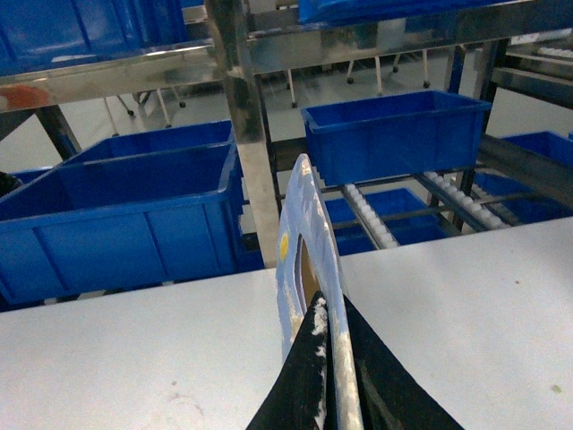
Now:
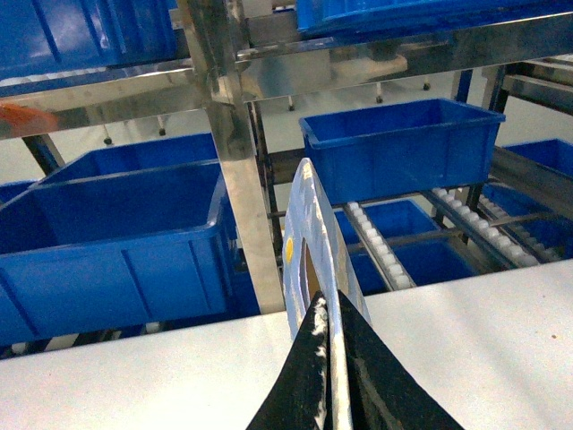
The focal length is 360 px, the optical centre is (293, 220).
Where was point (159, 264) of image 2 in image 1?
[176, 226]
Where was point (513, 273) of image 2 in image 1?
[487, 234]
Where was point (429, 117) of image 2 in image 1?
[423, 108]
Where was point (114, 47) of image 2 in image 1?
[137, 36]
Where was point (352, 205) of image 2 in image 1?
[349, 186]
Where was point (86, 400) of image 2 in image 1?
[115, 337]
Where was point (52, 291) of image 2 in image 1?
[81, 250]
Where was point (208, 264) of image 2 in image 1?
[218, 227]
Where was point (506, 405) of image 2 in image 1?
[472, 334]
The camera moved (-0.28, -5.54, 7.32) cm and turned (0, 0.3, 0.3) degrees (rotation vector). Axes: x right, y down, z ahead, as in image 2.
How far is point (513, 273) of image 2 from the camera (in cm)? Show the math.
Match in image 1: (487, 234)
Lens distortion: small
Corrected for the turn = (487, 234) rotated by (0, -0.3, -0.3) degrees = (485, 233)
Parallax in y = 233 - 273 = -40 px
Pixels from centre = 233 - 220 = 13 px
Depth = (focal length * move down - pixels from centre * move ahead) / parallax = (360 * (-5.54) - 13 * 7.32) / (-40) = (-1994.4 - 95.16) / (-40) = -2089.56 / (-40) = 52.2 cm
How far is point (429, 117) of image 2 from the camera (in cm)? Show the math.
Match in image 1: (423, 108)
Lens distortion: small
Corrected for the turn = (423, 108) rotated by (0, -0.3, -0.3) degrees = (420, 108)
Parallax in x = 420 - 429 = -9 px, too small to triangulate
Estimated depth ~ 115.2 cm
